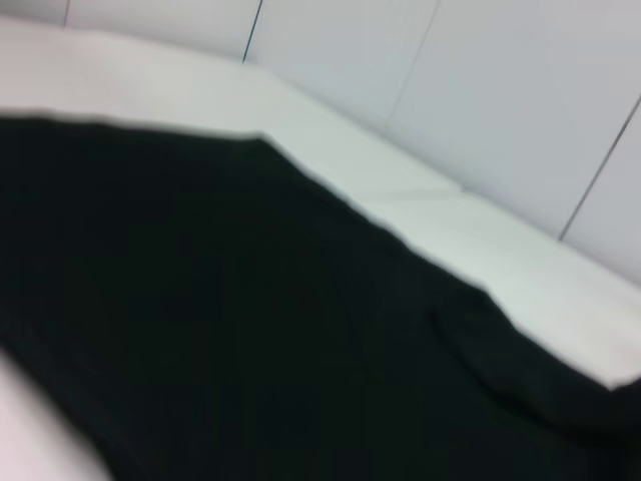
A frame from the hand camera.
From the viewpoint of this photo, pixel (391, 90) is 116.4 cm away.
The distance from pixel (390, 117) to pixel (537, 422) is 80.8 cm.
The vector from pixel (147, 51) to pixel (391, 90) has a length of 44.6 cm.
